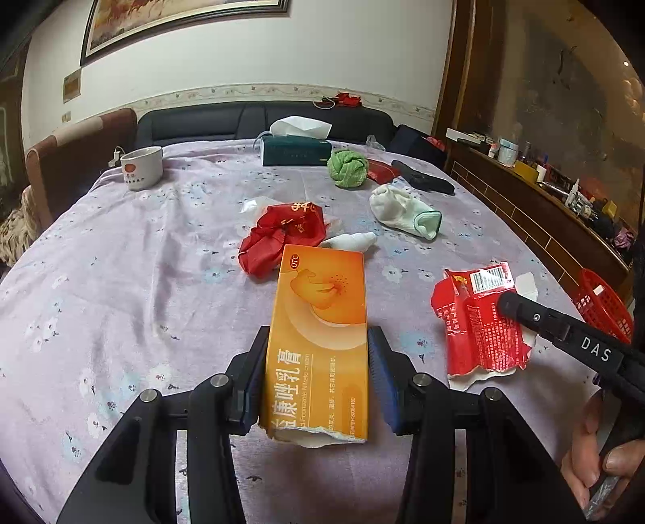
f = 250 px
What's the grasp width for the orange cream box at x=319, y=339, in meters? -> 0.045 m or so.
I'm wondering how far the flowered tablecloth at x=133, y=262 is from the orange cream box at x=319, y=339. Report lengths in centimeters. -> Approximately 22.1 cm.
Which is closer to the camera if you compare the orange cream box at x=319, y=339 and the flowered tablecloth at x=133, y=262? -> I'd say the orange cream box.
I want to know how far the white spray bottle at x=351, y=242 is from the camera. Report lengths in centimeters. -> 23.4 cm, roughly.
